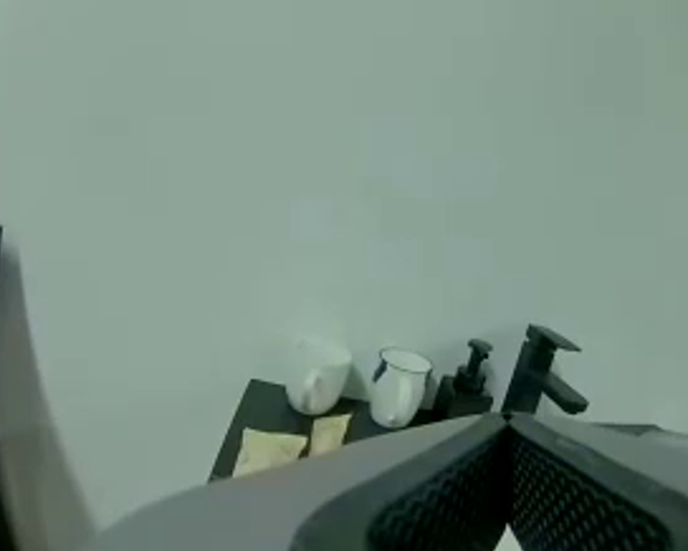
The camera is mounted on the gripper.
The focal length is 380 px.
Find the distance between the point at (517, 213) and the camera. about 48.5 centimeters
Find the distance between the point at (570, 266) and the camera. about 50.0 centimeters
Find the distance between the point at (679, 84) and the camera. about 42.5 centimeters
Find the distance between the point at (474, 324) and the camera. about 52.2 centimeters
